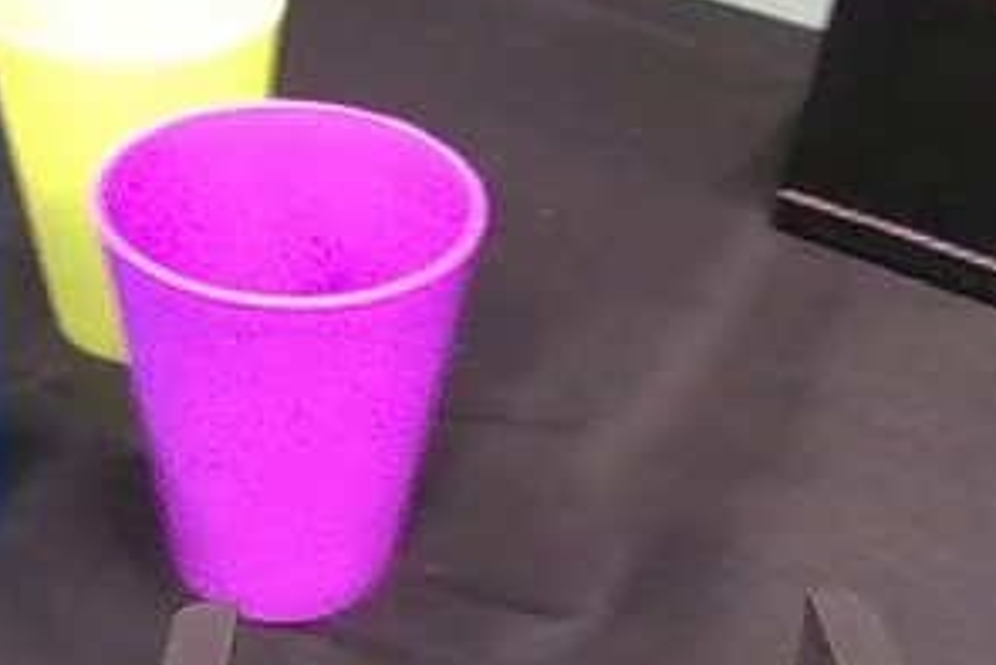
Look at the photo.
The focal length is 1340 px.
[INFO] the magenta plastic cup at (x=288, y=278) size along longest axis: 9.3cm
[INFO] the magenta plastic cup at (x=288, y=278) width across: 5.4cm
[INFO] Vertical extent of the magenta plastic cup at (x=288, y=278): 8.2cm
